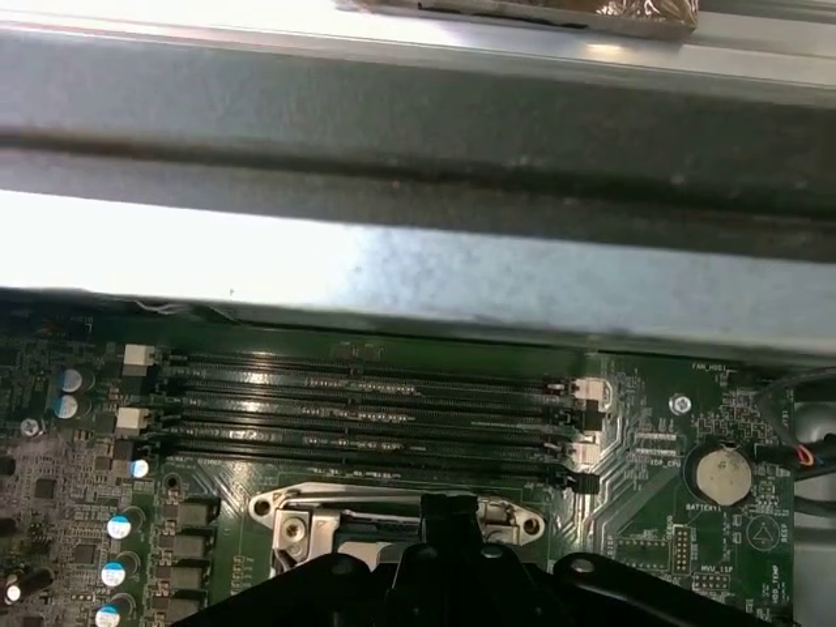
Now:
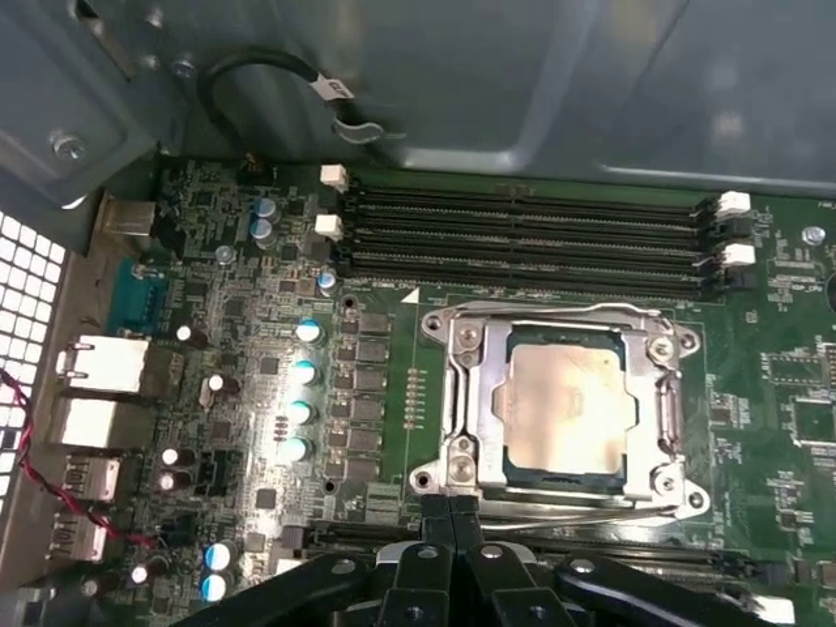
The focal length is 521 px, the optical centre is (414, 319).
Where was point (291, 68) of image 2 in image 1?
hidden
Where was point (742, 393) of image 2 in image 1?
hidden
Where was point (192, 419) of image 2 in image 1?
[1, 615]
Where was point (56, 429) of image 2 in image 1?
out of view
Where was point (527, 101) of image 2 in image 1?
hidden
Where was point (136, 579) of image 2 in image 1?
out of view
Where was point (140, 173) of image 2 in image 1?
out of view
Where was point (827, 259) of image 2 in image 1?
[691, 430]
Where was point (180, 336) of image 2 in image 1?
out of view
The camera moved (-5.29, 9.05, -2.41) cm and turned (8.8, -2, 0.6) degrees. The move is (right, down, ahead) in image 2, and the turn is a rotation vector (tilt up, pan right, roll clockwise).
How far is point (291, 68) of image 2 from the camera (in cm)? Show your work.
Match in image 1: hidden, so can't triangulate
Depth ≈ 15.8 cm
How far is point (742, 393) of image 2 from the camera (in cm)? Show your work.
Match in image 1: hidden, so can't triangulate
Depth ≈ 18.6 cm
